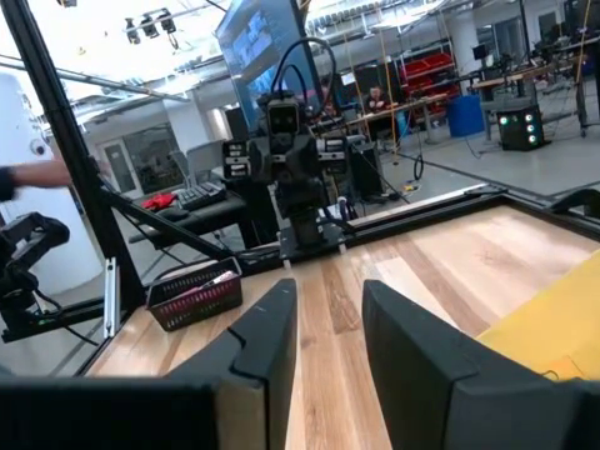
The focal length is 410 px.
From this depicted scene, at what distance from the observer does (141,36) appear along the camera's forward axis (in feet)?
16.23

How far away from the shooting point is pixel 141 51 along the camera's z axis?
502.3 cm

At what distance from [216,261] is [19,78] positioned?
421.7cm

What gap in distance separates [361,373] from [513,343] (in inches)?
5.97

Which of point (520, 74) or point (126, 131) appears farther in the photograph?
point (126, 131)

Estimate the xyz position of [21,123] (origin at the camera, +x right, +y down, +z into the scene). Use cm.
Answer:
(-265.9, -97.4, 379.7)

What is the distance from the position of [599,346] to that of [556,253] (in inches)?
8.64

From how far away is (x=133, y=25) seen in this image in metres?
4.89

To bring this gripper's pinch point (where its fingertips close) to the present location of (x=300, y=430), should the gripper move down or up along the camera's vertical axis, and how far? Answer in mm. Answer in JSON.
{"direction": "down", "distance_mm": 163}

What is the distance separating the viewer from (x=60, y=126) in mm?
692

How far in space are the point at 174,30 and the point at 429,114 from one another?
3787 millimetres

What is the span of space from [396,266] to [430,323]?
22.45 inches

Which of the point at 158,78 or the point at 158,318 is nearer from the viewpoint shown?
the point at 158,318

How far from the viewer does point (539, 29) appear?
498.2cm

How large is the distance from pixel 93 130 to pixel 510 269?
18.411 ft

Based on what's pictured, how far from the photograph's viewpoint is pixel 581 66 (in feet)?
14.55

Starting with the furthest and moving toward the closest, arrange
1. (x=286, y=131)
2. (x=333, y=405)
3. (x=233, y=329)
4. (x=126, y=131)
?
(x=126, y=131) > (x=286, y=131) > (x=333, y=405) > (x=233, y=329)

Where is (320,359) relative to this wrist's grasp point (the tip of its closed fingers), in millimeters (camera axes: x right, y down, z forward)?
(15, 131, 344)

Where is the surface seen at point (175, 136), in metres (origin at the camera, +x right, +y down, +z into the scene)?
(-1.656, -1.172, 5.363)

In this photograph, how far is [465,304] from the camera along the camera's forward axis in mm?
478

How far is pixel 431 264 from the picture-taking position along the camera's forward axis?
1.989ft

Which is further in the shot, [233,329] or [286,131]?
[286,131]

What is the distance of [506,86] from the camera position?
529.3cm

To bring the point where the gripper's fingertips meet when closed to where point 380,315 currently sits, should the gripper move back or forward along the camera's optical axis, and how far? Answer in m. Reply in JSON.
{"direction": "back", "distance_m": 0.023}

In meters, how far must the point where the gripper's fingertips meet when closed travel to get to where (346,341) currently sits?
0.38

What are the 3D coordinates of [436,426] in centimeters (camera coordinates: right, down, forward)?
(2.1, 3.1, 6.2)

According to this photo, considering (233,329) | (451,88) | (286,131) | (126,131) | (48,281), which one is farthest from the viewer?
(451,88)
